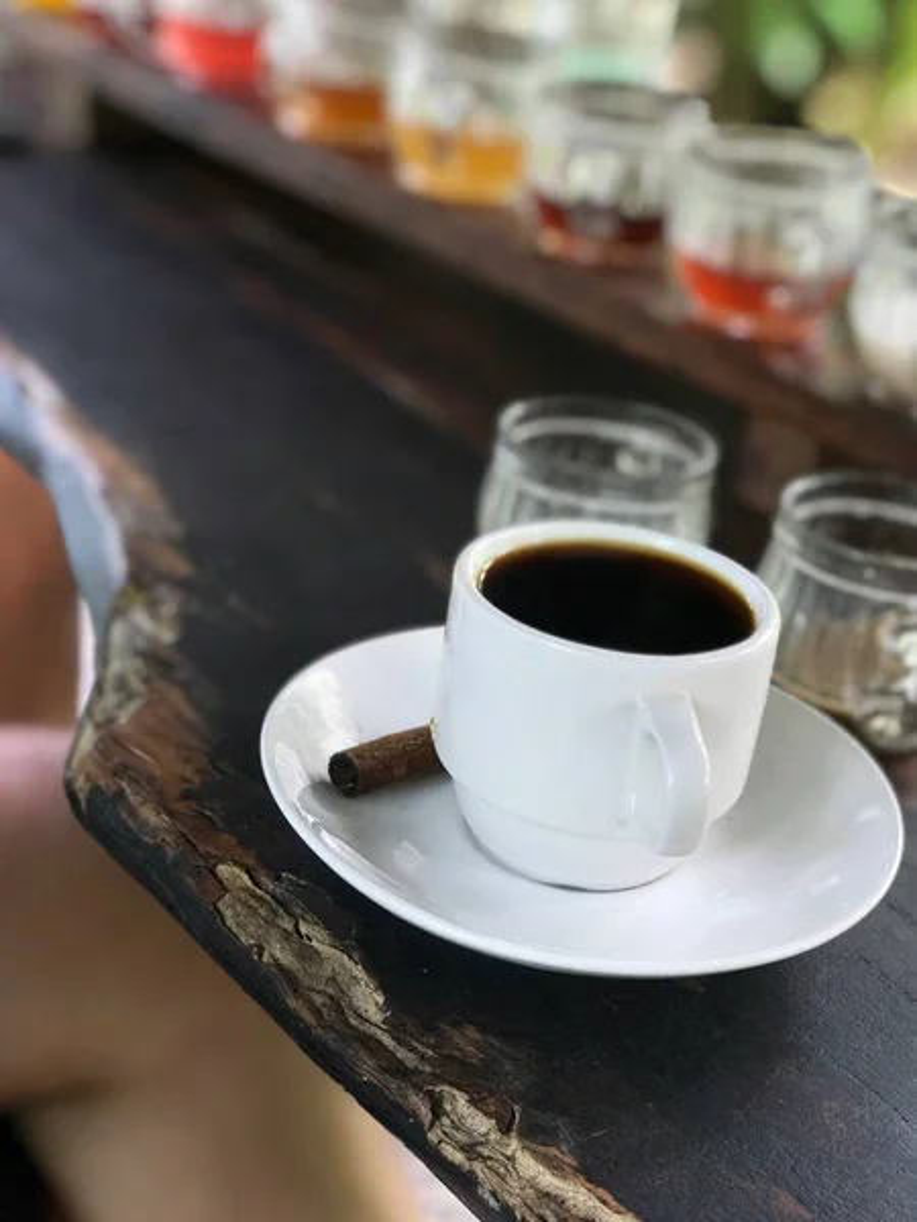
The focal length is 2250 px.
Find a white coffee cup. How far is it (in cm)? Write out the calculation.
Pixel: (596, 726)
Edges: (441, 689), (750, 762)
Apparent size = sqrt((750 - 441)**2 + (762 - 689)**2) = 318 px
Physical size ~ 6.6 cm
Depth = focal length * physical size / apparent size = 2250 * 6.6 / 318 = 46.7 cm
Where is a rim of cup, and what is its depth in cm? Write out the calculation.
Pixel: (626, 540)
Edges: (459, 557), (777, 605)
Apparent size = sqrt((777 - 459)**2 + (605 - 557)**2) = 322 px
Physical size ~ 7.1 cm
Depth = focal length * physical size / apparent size = 2250 * 7.1 / 322 = 49.6 cm
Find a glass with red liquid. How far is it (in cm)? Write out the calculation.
Pixel: (769, 229)
Edges: (736, 337), (797, 131)
Apparent size = sqrt((797 - 736)**2 + (337 - 131)**2) = 215 px
Physical size ~ 6.2 cm
Depth = focal length * physical size / apparent size = 2250 * 6.2 / 215 = 64.9 cm
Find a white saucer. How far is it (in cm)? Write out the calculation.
Pixel: (653, 927)
Edges: (267, 781), (885, 891)
Apparent size = sqrt((885 - 267)**2 + (891 - 781)**2) = 628 px
Physical size ~ 13.7 cm
Depth = focal length * physical size / apparent size = 2250 * 13.7 / 628 = 49.1 cm
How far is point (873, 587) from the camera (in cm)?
57.1
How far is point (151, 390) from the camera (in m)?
0.771
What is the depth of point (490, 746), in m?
0.473
